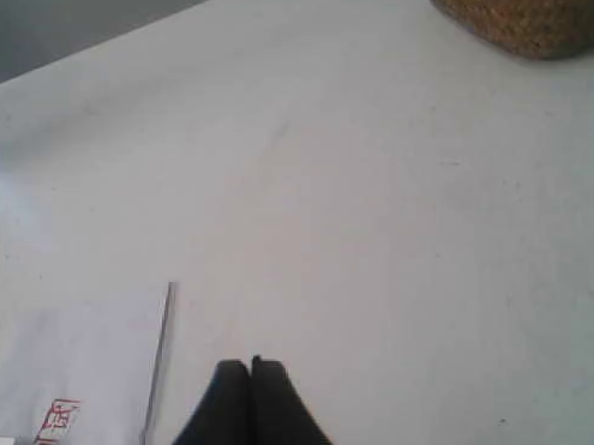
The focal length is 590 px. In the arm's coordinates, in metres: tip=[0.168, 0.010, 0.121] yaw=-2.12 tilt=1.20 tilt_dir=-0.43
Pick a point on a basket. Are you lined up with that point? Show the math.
Basket: pixel (532, 13)
Going straight down, the gripper lands: below the image
Gap right in the image ≈ 0.152 m
Gap up in the image ≈ 0.288 m
Image right, in the arm's axes = (cos(yaw), sin(yaw)) = (cos(-2.12), sin(-2.12)) = (-0.522, -0.853)
Image up, in the arm's axes = (-sin(yaw), cos(yaw)) = (0.853, -0.522)
Move = gap right · image right + gap up · image up = 0.152 · (-0.522, -0.853) + 0.288 · (0.853, -0.522) = (0.166, -0.280) m
New position = tip + move = (0.168, 0.010) + (0.166, -0.280) = (0.334, -0.270) m
Length of the move = √(0.166² + (-0.280)²) = 0.326 m
Lined up (within 0.02 m)? 0.326 ≥ 0.02, so no
